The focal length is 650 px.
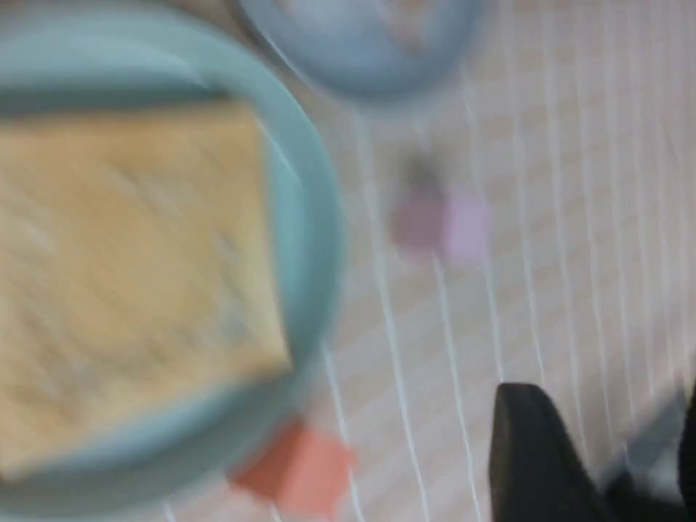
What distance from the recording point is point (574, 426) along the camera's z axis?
0.525 m

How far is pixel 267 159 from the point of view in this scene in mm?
288

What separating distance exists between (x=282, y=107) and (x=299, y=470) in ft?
0.499

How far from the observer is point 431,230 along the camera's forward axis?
33.6 cm

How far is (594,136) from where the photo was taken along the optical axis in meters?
0.516

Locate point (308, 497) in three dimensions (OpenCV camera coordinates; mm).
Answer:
(-17, 100, 277)

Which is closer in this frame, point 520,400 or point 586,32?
point 520,400

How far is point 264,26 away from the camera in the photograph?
27.9 centimetres

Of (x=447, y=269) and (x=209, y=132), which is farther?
(x=447, y=269)

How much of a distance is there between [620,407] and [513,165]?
0.283 metres

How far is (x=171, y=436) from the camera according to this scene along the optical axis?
0.851 feet

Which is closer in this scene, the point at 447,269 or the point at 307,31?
the point at 307,31

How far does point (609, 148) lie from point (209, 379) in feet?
1.352

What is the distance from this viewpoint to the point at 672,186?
0.645 m

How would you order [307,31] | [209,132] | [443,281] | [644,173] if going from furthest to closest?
[644,173], [443,281], [307,31], [209,132]

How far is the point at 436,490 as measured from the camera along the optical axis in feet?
1.308

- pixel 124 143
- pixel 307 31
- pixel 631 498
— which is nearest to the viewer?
pixel 124 143

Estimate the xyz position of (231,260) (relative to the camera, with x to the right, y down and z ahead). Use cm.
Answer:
(-4.6, 0.0, 26.1)

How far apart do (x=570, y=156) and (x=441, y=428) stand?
0.232m

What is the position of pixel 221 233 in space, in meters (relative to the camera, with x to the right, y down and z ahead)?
(-0.049, -0.011, 0.257)

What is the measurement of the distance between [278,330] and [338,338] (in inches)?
2.25

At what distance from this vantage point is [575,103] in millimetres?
492

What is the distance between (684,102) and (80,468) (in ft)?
2.118
